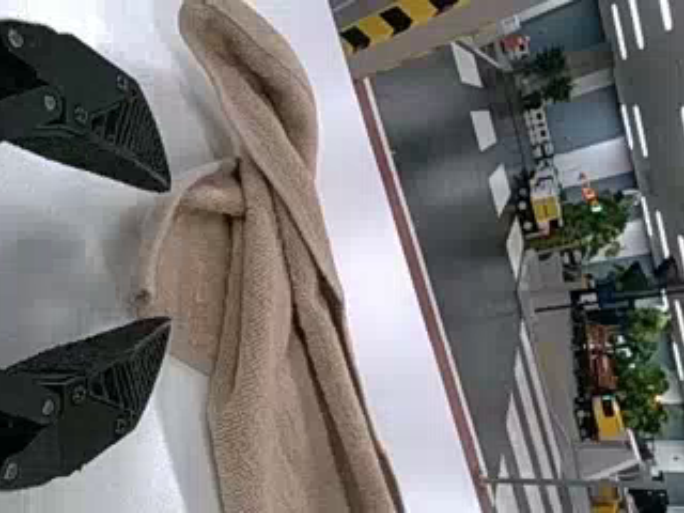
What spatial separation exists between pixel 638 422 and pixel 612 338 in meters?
3.43

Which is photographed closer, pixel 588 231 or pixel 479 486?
pixel 479 486

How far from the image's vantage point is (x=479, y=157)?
6008mm

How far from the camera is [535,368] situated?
6.15 m

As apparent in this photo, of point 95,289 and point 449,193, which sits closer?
point 95,289

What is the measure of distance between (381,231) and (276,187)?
217 millimetres

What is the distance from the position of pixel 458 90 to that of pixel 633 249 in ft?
29.38

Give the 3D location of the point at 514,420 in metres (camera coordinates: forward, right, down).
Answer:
(4.514, 1.667, 1.589)

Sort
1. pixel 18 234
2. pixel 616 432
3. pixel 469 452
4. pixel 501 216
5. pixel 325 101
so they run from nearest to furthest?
pixel 18 234 < pixel 325 101 < pixel 469 452 < pixel 501 216 < pixel 616 432

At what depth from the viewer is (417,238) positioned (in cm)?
320.8

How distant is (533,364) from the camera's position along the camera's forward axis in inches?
240.86

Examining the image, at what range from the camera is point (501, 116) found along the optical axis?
9.06 meters

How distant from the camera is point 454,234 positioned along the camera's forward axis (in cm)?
407.3

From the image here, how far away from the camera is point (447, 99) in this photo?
509.1 centimetres

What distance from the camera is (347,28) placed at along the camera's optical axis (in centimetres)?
194.0

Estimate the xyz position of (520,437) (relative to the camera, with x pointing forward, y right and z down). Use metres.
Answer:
(4.574, 1.754, 1.779)

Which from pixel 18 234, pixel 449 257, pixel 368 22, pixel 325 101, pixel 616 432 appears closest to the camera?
pixel 18 234

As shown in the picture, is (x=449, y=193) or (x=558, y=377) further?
(x=558, y=377)

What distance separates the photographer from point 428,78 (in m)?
4.49

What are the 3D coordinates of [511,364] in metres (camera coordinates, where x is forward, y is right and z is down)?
(4.979, 1.814, 1.155)

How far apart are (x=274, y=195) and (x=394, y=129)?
10.265 ft

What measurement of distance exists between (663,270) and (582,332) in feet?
22.29

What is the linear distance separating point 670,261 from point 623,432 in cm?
349.6
